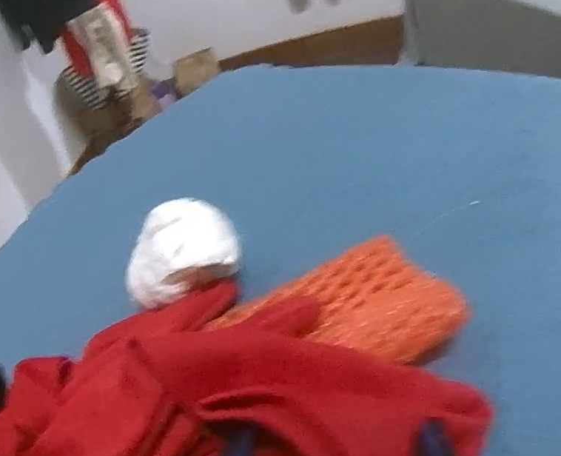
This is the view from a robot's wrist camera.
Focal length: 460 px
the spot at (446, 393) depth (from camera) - 0.113 m
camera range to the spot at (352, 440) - 0.096 m
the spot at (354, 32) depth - 2.254 m
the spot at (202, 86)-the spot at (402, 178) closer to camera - the spot at (402, 178)
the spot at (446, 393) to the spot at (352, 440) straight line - 0.034 m
